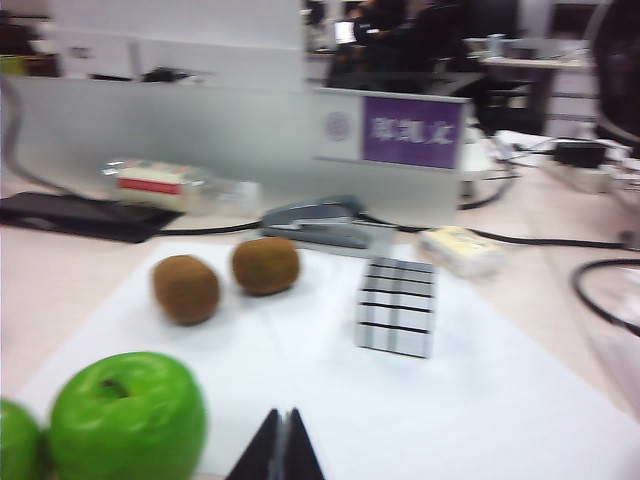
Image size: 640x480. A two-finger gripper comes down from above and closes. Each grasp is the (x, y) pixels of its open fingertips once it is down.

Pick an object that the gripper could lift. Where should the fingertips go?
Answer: [[222, 278], [305, 266]]

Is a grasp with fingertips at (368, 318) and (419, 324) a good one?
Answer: No

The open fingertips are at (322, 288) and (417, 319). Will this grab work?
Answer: No

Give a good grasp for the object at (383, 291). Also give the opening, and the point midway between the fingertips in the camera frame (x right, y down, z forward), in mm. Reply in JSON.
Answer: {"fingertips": [[350, 299], [444, 313]], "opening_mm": 79, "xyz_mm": [60, 58, 386]}

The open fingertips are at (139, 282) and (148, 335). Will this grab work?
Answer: No

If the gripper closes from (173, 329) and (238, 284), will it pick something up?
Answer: No

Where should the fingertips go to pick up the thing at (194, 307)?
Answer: [[138, 297], [234, 292]]

